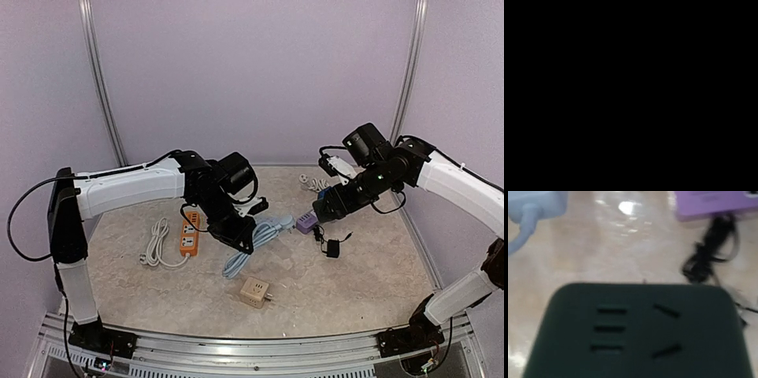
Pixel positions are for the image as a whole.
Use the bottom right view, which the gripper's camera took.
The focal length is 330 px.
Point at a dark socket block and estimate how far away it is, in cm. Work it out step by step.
Pixel: (638, 344)
Edge pixels: (534, 342), (745, 342)
Span in pixels = 745 - 534 = 211 px
True span ≈ 5.1 cm
Distance from the camera = focal length · true span / span in pixels = 330 · 5.1 / 211 = 8.0 cm
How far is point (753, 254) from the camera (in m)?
0.29
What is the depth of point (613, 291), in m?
0.09
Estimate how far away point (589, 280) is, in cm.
30.5
